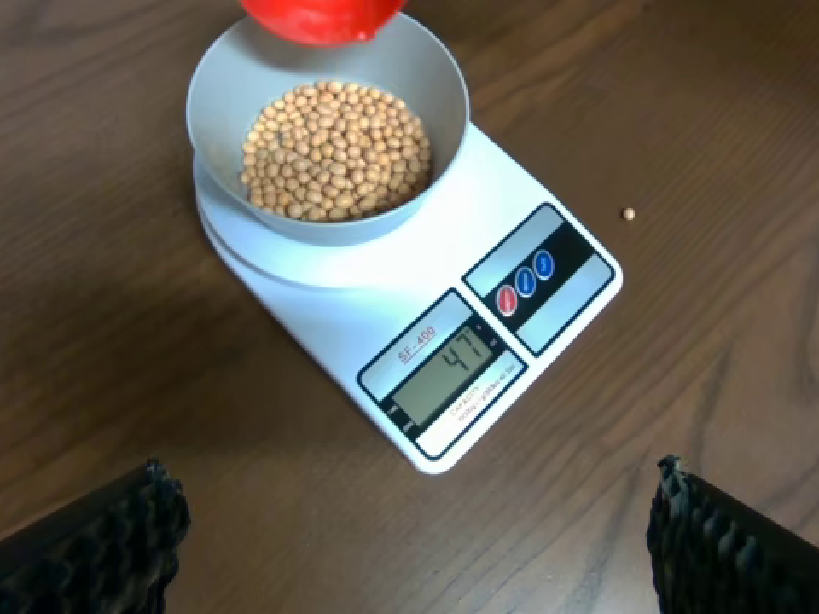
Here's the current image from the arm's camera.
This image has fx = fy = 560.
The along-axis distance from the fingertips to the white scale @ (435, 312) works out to 17.6 cm.
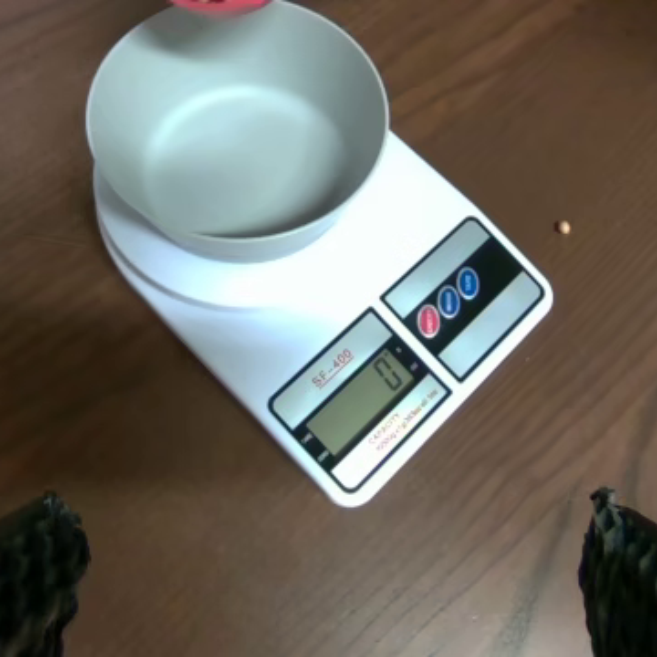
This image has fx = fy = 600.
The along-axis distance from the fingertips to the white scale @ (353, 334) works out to 17.5 cm.
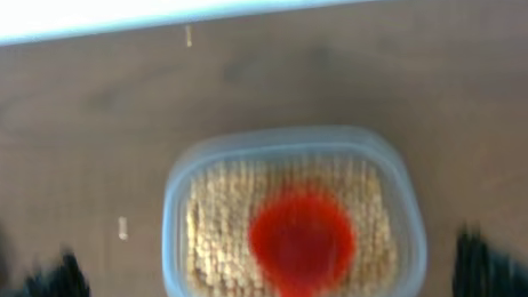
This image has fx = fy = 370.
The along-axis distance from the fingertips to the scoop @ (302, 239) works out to 11.5 cm.
